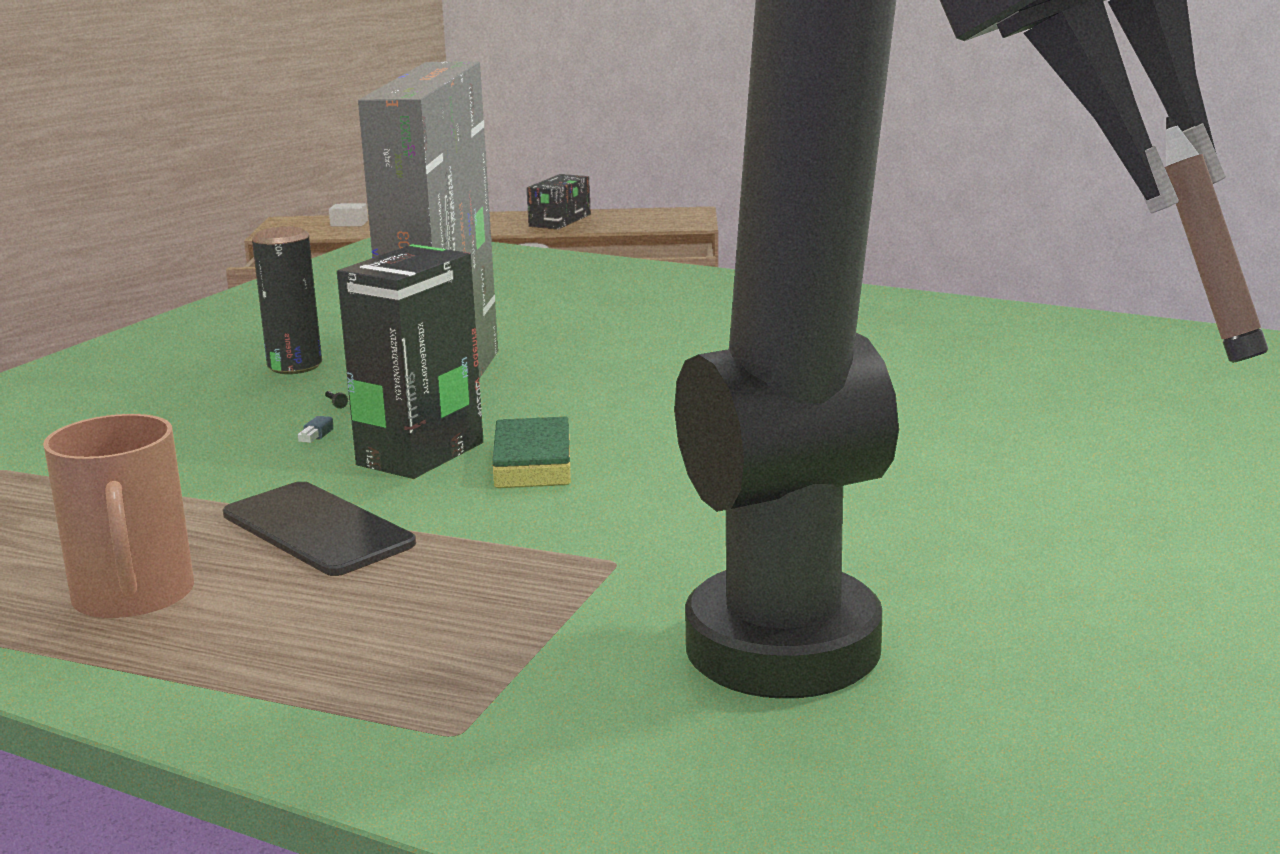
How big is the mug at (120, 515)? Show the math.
Real size: about 14.0 cm
Edge pixels: (104, 416), (137, 615)
Size in the image = sqrt((137 - 104)^2 + (615 - 416)^2) = 202 px
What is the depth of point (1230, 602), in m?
1.025
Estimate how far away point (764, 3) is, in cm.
79.1
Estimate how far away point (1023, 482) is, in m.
1.219
